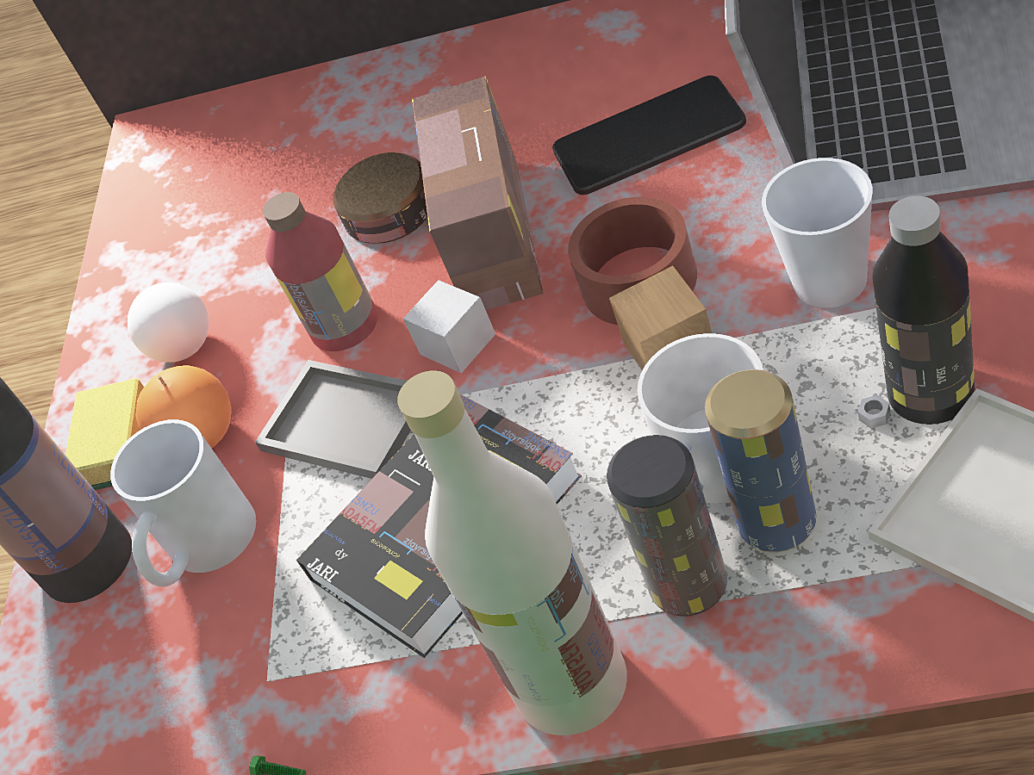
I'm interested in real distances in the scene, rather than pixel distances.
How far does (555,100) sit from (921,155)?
0.347m

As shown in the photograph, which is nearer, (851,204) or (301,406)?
(851,204)

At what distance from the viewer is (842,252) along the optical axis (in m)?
1.044

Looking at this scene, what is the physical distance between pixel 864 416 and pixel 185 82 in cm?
81.4

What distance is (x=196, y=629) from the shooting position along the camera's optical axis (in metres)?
1.065

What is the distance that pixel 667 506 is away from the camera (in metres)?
0.867

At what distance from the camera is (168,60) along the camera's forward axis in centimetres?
146.7

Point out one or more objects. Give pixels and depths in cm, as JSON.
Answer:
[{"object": "laptop", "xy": [896, 89], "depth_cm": 120.7}, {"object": "mug", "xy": [187, 511], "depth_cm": 104.5}]

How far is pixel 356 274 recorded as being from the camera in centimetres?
118.3

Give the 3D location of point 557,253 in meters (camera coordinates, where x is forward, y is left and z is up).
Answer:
(1.212, -0.033, 0.110)

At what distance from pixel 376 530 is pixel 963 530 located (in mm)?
397

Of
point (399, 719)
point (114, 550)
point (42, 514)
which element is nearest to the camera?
point (399, 719)

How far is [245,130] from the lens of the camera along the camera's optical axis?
1438mm

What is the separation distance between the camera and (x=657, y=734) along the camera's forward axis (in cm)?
91.6

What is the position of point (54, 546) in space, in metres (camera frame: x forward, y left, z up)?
(1.062, 0.333, -0.115)

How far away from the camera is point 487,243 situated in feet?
3.732

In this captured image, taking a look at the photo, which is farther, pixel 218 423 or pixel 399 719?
pixel 218 423

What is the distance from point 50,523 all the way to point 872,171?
67.5 cm
